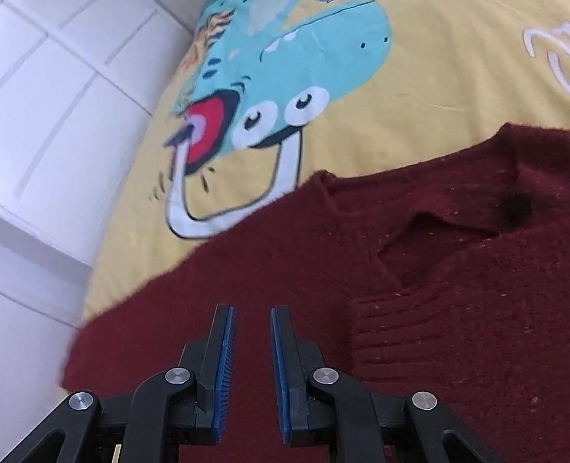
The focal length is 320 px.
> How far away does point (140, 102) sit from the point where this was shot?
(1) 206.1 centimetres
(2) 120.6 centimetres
(2) 120.6 centimetres
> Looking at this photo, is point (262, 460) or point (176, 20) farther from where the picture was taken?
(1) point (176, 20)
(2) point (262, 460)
(1) point (176, 20)
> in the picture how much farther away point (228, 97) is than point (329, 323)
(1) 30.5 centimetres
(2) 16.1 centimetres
(1) 30.5 centimetres
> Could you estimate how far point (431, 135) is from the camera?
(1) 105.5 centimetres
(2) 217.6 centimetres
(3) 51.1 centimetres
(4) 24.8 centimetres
(4) 24.8 centimetres
